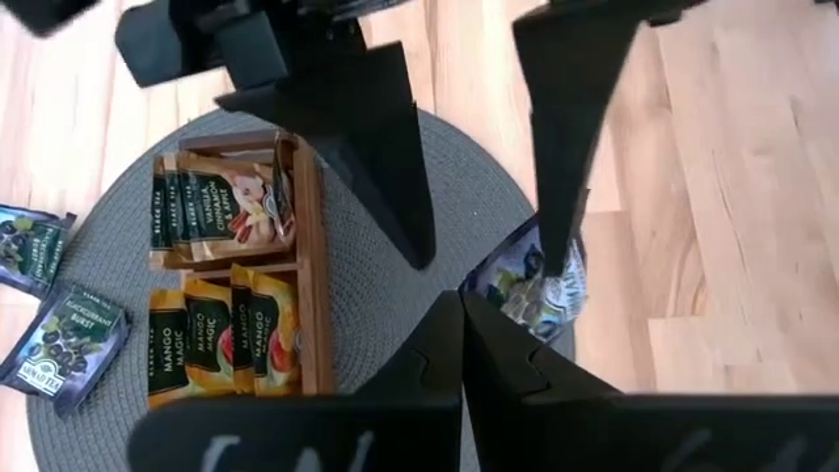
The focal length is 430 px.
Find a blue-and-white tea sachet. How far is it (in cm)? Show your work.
Location: (531, 281)
Opposite edges: (496, 248), (584, 302)
Apparent size = sqrt((584 - 496)**2 + (302 - 248)**2) = 103 px
Real size ~ 3.1 cm
Depth = focal length * real size / apparent size = 430 * 3.1 / 103 = 12.9 cm
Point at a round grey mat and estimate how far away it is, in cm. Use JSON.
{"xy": [119, 420], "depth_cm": 28.3}
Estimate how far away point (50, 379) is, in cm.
27.7
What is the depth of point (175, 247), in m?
0.235
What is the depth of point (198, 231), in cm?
24.1
